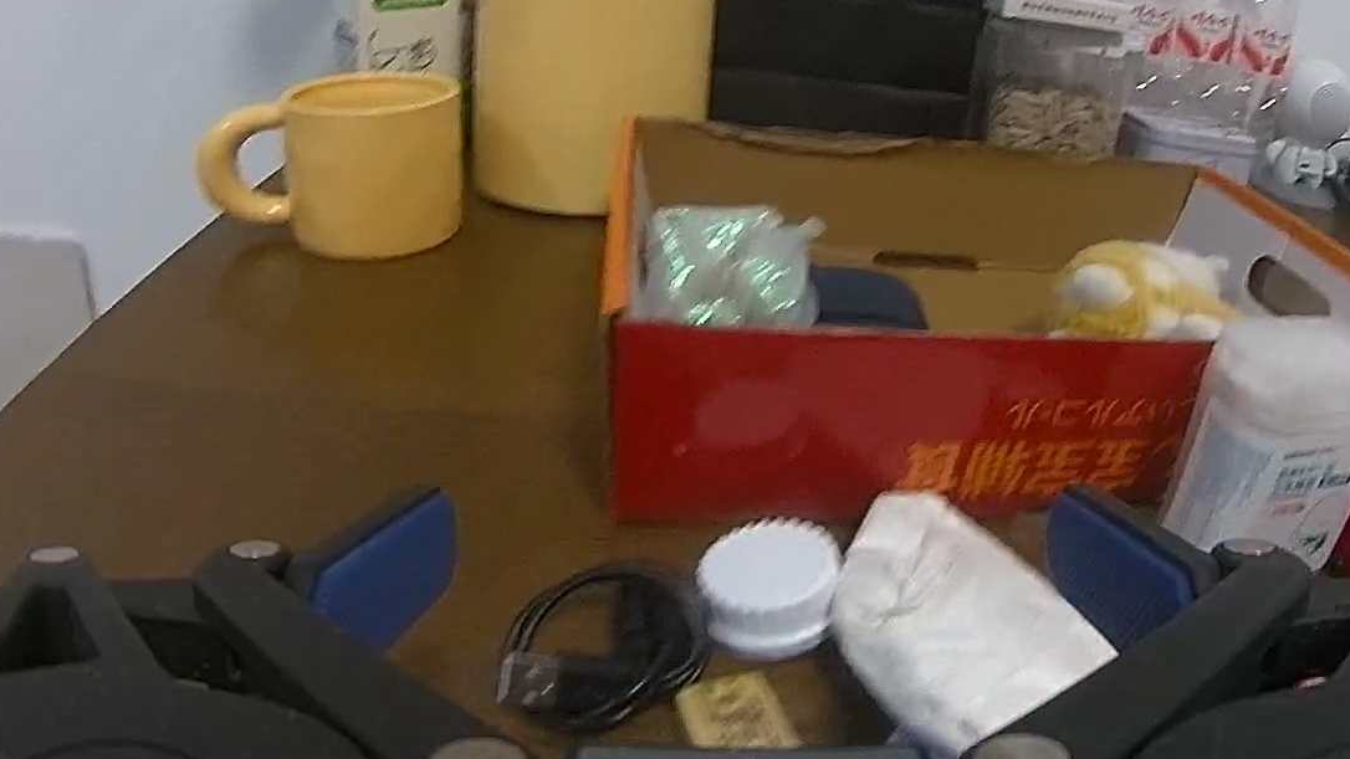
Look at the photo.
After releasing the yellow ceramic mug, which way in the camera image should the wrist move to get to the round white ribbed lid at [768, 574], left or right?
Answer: Right.
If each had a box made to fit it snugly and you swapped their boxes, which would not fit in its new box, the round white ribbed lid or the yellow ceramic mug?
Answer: The yellow ceramic mug.
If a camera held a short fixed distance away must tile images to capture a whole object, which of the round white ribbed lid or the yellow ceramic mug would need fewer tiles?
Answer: The round white ribbed lid.
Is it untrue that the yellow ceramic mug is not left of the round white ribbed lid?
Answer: Yes.
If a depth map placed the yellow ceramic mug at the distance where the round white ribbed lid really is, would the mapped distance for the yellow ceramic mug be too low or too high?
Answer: Too low.
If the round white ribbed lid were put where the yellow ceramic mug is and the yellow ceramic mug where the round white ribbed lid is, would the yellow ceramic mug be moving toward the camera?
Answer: Yes.
